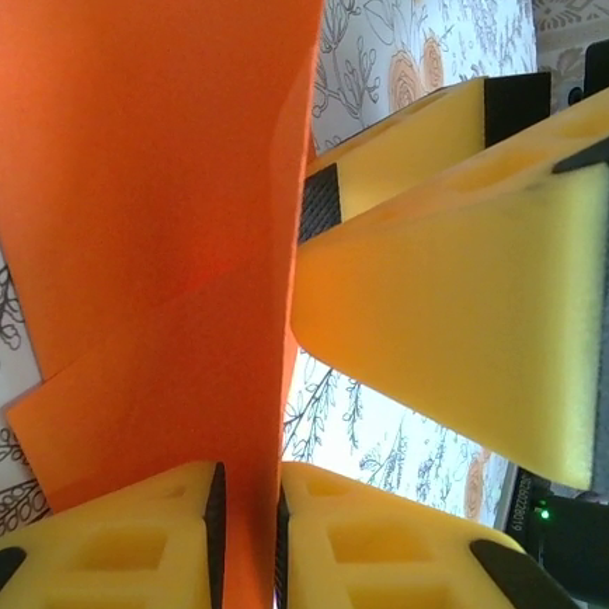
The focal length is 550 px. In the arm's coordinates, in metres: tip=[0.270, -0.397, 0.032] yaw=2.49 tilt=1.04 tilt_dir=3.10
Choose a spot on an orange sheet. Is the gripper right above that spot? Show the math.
Orange sheet: pixel (131, 80)
Where the gripper would land: (179, 470)
Offset right in the picture ≈ -0.025 m
Offset up in the picture ≈ 0.063 m
Picture right, in the arm's axes = (cos(yaw), sin(yaw)) = (cos(2.49), sin(2.49)) = (-0.795, 0.606)
Picture up, in the arm's axes = (-sin(yaw), cos(yaw)) = (-0.606, -0.795)
Move = offset right × picture right + offset up × picture up = -0.025 × (-0.795, 0.606) + 0.063 × (-0.606, -0.795) = (-0.018, -0.065) m
Target = tip + move = (0.270, -0.397) + (-0.018, -0.065) = (0.252, -0.462) m
Distance to move = √((-0.018)² + (-0.065)²) = 0.067 m
Lined up (within 0.02 m)? 0.067 ≥ 0.02, so no
